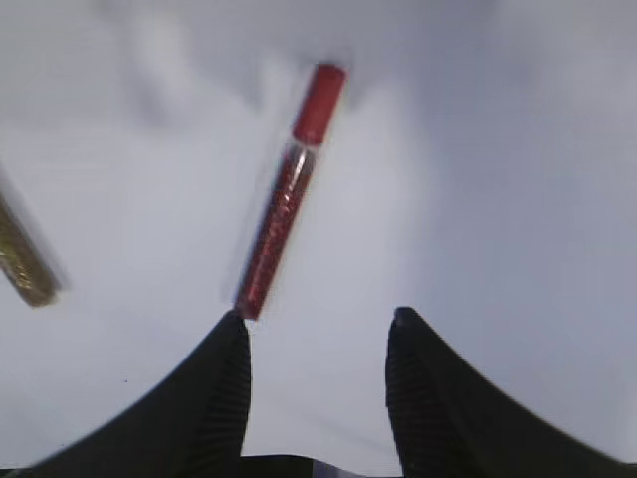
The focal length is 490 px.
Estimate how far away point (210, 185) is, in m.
0.224
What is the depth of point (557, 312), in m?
0.250
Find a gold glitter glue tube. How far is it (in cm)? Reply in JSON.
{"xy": [23, 266], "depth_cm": 23.0}
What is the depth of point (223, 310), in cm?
25.2
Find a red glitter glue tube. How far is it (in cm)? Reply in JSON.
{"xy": [295, 169], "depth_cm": 21.0}
